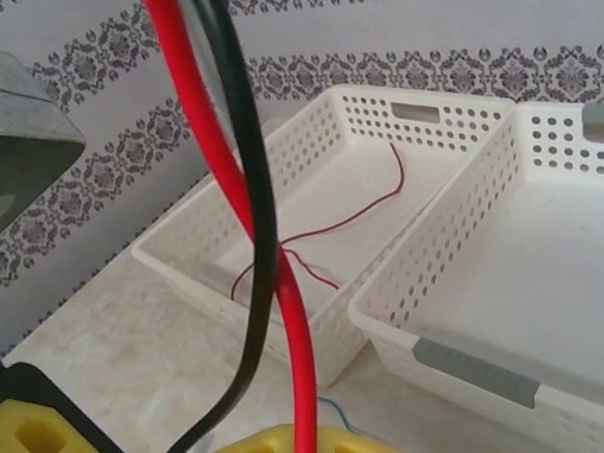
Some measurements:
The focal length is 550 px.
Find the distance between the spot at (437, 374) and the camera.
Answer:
In this image, the depth of the spot at (437, 374) is roughly 361 mm.
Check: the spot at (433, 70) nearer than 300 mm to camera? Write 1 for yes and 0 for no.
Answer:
0
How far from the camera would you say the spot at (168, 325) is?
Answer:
Along the camera's viewing axis, the spot at (168, 325) is 579 mm out.
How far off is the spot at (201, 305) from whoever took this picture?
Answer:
Along the camera's viewing axis, the spot at (201, 305) is 540 mm out.
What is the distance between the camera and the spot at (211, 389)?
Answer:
From the viewpoint of this photo, the spot at (211, 389) is 489 mm away.
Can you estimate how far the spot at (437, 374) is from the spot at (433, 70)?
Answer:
distance from the spot at (433, 70) to the spot at (437, 374) is roughly 409 mm
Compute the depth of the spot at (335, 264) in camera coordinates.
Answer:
The camera sees the spot at (335, 264) at a depth of 561 mm.
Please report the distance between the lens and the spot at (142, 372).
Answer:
From the viewpoint of this photo, the spot at (142, 372) is 535 mm away.
